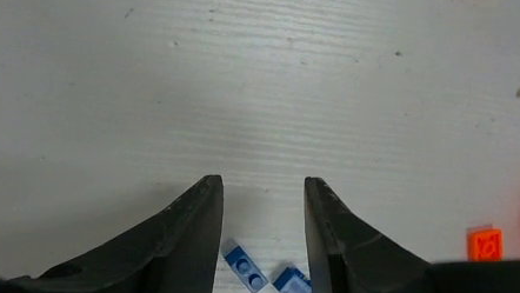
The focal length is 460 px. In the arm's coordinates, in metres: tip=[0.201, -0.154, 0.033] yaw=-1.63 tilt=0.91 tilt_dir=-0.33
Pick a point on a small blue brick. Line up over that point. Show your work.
Small blue brick: pixel (241, 264)
Spot straight below the gripper: (246, 176)
Gap right in the picture ~ -0.003 m
Gap up in the picture ~ -0.032 m
Picture right, in the arm's axes = (cos(yaw), sin(yaw)) = (cos(-1.63), sin(-1.63)) = (-0.059, -0.998)
Picture up, in the arm's axes = (-sin(yaw), cos(yaw)) = (0.998, -0.059)
Move = gap right * picture right + gap up * picture up = -0.003 * (-0.059, -0.998) + (-0.032) * (0.998, -0.059) = (-0.032, 0.005) m
Goal = tip + move = (0.201, -0.154) + (-0.032, 0.005) = (0.169, -0.149) m
Length of the move = sqrt((-0.032)**2 + 0.005**2) = 0.032 m
Lined up to begin with (within 0.02 m)? 0.032 >= 0.02, so no
